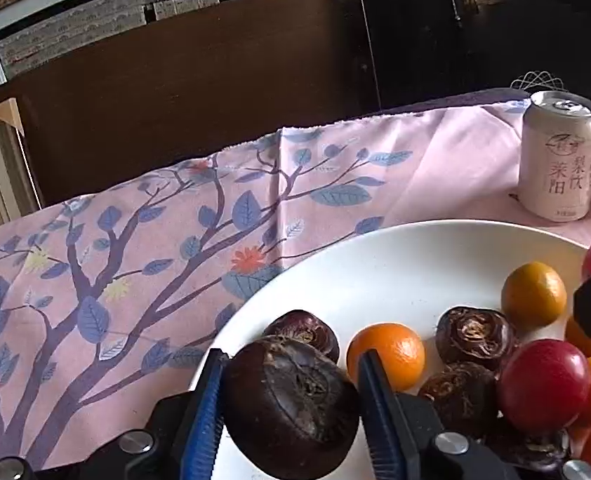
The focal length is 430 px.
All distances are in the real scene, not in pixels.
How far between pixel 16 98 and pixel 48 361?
90.2cm

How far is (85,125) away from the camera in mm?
933

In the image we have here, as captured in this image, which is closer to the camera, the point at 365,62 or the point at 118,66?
the point at 118,66

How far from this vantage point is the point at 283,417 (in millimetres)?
96

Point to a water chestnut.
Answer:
[293,408]

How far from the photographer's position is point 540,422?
0.436 feet

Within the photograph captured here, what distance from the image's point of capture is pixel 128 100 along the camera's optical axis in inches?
36.76

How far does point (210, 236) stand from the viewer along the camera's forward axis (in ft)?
1.139

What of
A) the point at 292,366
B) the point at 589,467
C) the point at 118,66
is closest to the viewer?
the point at 589,467

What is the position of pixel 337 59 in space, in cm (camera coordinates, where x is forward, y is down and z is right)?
(98.2, -43.9, 10.1)

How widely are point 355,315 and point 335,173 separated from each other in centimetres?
18.4

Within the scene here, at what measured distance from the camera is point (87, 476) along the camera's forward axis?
64mm

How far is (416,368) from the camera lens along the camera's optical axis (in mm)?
185

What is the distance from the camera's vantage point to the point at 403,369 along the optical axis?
18.1 centimetres

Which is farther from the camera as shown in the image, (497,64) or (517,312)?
(497,64)

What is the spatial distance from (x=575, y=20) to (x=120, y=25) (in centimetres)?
124.2

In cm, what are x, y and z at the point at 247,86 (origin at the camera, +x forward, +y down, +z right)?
(97.9, -36.5, -11.3)

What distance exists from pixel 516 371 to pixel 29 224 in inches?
18.99
